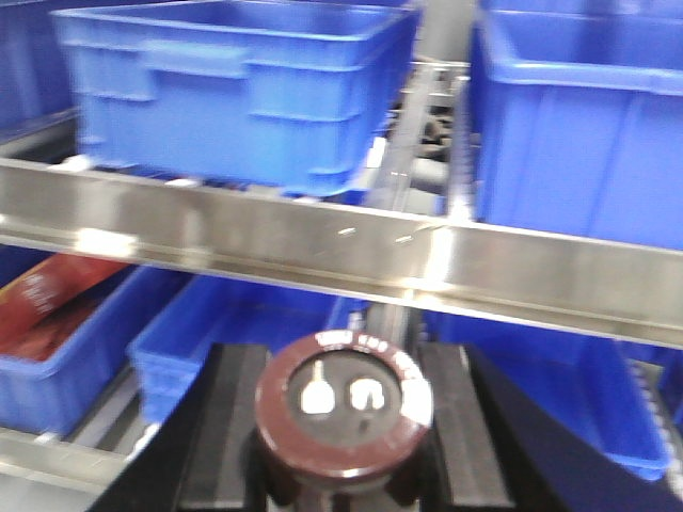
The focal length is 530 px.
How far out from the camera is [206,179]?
1.994 ft

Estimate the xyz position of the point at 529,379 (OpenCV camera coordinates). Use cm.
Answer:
(37.5, 27.9, 108.7)

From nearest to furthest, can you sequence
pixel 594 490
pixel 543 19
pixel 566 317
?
pixel 594 490 → pixel 566 317 → pixel 543 19

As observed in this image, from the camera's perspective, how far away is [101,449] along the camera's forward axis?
921mm

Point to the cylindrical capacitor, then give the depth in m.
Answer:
[345,399], 0.095 m

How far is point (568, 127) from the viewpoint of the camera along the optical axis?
1.517 feet

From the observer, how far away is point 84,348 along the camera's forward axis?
35.88 inches

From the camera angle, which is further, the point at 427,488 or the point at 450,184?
the point at 450,184

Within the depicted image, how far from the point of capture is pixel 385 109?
776 mm

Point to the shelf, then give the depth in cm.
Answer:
[320,243], 53.8 cm

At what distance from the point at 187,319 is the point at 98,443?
248 mm

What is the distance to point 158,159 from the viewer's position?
60.4 cm

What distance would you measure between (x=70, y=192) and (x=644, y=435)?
88.3 centimetres

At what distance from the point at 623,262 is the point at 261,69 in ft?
1.249

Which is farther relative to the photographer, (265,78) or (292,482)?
(265,78)

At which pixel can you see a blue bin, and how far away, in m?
(251, 310), 1.222 m

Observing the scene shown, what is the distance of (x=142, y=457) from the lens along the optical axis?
81 mm

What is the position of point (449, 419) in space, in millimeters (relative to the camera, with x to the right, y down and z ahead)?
(18, 31, 92)

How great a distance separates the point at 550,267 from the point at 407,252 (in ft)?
0.435

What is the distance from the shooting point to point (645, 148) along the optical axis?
1.500 feet
